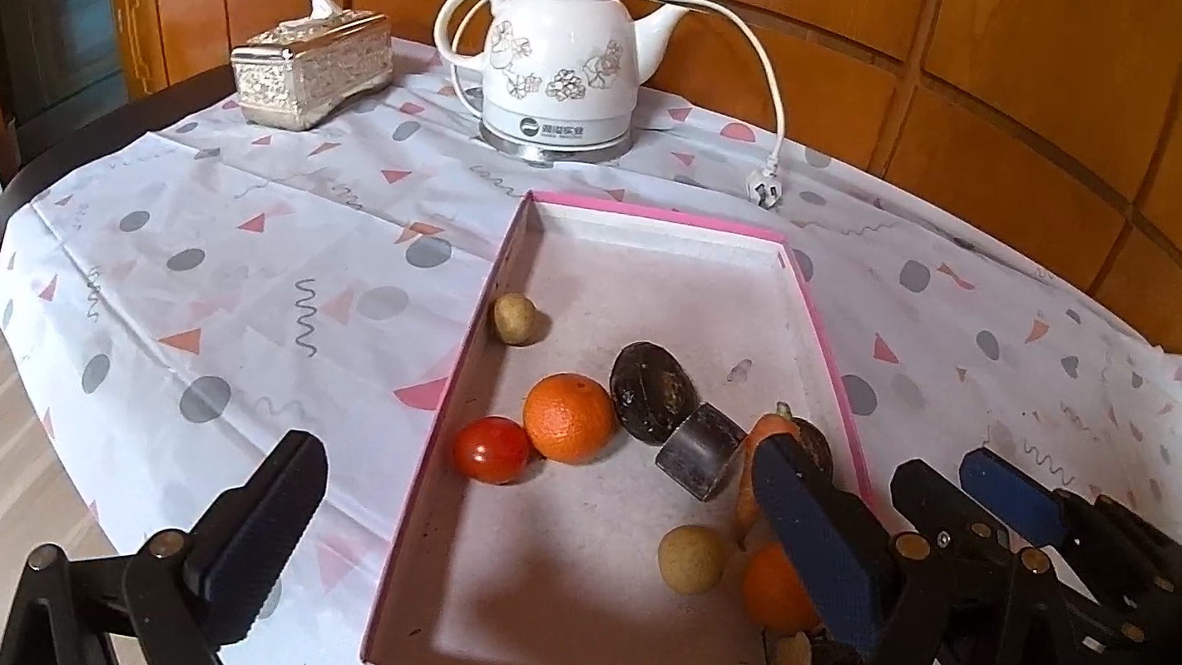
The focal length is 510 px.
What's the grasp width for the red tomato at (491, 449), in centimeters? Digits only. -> 3.0
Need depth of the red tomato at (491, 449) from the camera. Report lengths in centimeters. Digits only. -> 19.1
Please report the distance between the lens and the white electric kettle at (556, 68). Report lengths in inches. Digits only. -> 15.5
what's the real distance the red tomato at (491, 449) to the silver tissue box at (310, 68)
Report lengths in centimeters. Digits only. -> 44.2
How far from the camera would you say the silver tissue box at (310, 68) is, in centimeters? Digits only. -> 45.4
